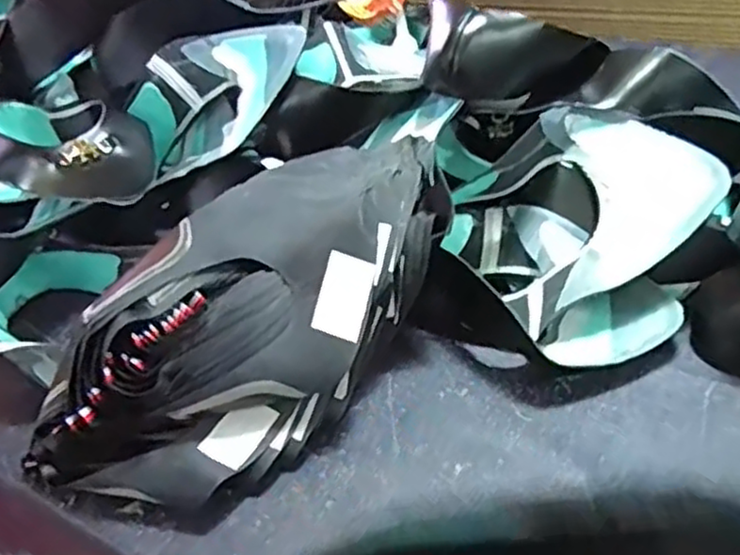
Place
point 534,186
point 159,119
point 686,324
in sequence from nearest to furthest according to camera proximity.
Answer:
1. point 686,324
2. point 534,186
3. point 159,119

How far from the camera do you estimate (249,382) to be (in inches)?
17.54

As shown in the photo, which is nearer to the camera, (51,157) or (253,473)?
(253,473)

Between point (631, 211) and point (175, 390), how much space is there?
0.346 meters

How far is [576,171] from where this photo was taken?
0.572 m

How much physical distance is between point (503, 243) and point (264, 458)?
0.925 feet

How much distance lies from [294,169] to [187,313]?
0.578 ft

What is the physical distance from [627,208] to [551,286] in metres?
0.080

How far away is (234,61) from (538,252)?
33.1cm

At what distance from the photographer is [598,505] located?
0.229 meters

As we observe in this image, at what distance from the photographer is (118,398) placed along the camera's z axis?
0.440 meters

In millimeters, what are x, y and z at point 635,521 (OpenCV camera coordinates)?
(84, 77, 226)

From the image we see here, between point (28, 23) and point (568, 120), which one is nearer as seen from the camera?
point (568, 120)

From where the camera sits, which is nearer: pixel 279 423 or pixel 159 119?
pixel 279 423

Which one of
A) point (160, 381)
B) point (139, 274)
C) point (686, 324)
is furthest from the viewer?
point (686, 324)

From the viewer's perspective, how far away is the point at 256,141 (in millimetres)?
631

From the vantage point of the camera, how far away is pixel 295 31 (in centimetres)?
60.1

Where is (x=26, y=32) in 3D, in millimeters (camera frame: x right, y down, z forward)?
(-349, -250, 729)

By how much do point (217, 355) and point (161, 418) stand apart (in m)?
0.051

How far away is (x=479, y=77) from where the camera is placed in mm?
547

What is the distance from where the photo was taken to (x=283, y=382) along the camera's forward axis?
0.461 metres

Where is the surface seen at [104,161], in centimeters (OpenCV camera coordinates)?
(-24.2, -10.6, 65.5)

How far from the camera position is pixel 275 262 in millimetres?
499
